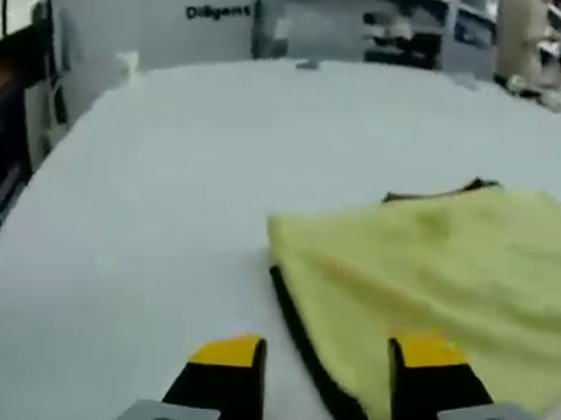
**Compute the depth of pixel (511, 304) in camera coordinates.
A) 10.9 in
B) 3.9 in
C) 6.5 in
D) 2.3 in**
C)

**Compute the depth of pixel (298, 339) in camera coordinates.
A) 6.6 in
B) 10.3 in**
A)

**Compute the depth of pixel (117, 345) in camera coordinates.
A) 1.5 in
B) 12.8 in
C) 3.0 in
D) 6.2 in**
D)

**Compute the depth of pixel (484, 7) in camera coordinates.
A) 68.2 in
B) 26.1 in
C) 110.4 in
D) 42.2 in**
A)

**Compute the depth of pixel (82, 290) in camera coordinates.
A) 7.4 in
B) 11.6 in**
A)

